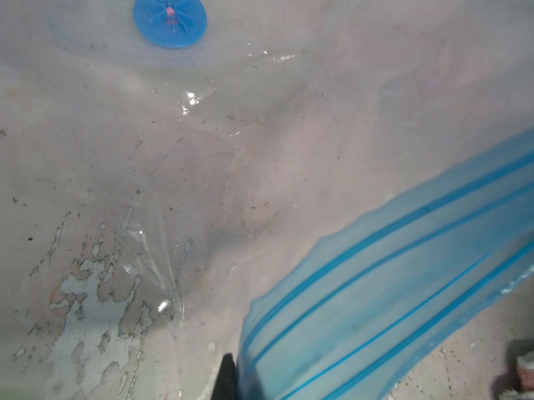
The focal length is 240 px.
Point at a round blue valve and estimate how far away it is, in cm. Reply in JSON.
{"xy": [169, 14], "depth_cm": 18.6}
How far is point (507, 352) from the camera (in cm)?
21.0
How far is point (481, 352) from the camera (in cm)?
20.5
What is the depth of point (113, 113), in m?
0.170
